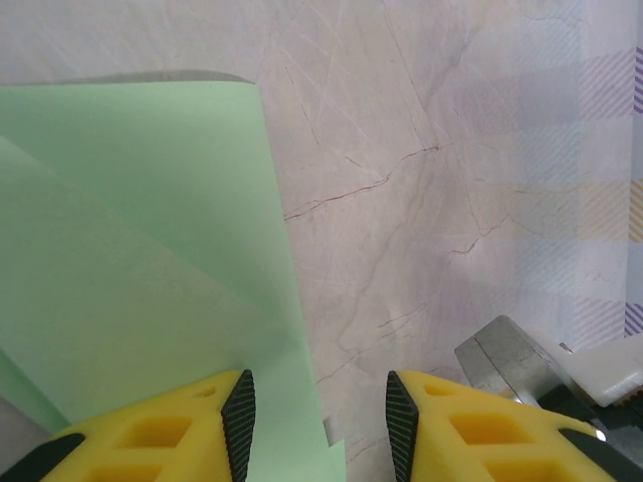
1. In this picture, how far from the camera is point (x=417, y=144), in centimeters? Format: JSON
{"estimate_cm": 14.9}
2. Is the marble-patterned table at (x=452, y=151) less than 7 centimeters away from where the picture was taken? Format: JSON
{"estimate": false}
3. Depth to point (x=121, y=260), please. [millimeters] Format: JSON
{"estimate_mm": 77}
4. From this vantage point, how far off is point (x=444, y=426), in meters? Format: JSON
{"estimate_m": 0.065}
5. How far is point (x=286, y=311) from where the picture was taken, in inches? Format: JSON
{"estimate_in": 4.2}
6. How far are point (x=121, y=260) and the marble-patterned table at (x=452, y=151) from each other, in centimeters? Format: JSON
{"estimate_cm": 13.9}
